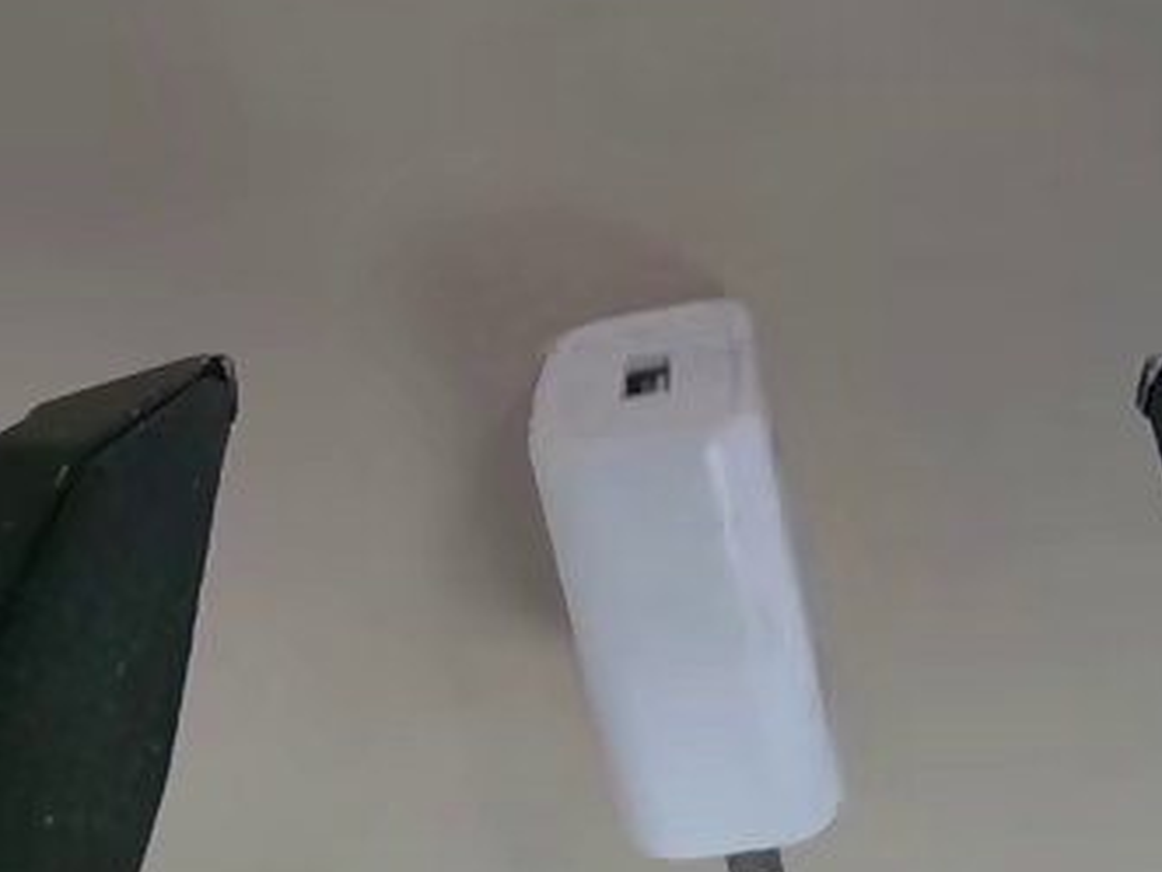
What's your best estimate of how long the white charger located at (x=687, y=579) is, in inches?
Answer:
Around 2.3 in, longest side.
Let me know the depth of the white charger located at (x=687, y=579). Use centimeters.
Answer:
Around 13.1 cm.
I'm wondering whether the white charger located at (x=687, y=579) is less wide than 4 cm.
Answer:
Yes
